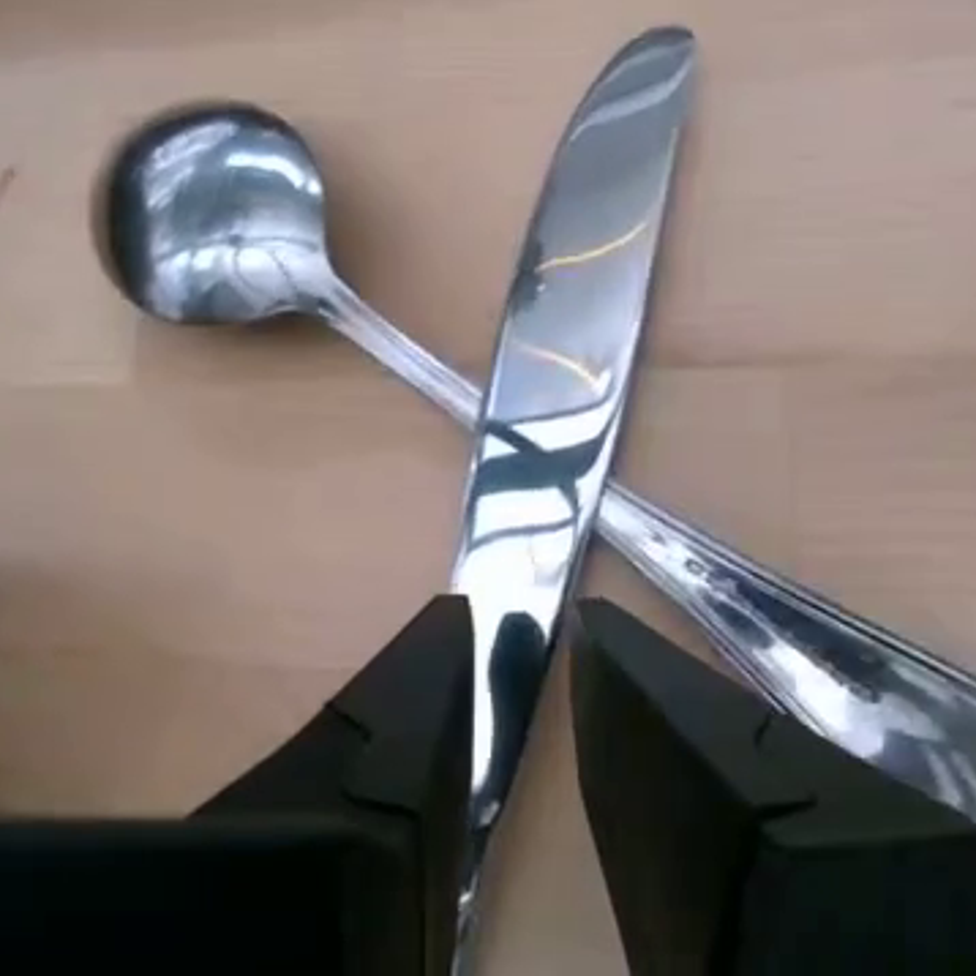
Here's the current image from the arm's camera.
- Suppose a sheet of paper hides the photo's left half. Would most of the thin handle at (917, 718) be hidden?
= no
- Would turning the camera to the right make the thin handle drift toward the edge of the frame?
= no
